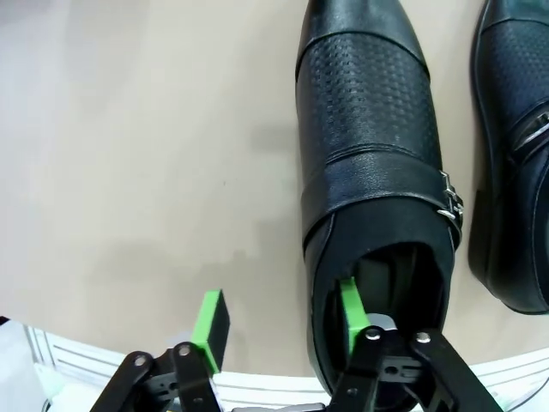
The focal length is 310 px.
How far away from the viewer does the shoe at (369, 146) sit? Tell me briefly.

125 mm from the camera.

How far away from the viewer does the point at (491, 233) sit? Tell me briefly.

176 mm from the camera.

How far away from the viewer does the point at (423, 133) sit? Tell me briefly.

131 mm from the camera.

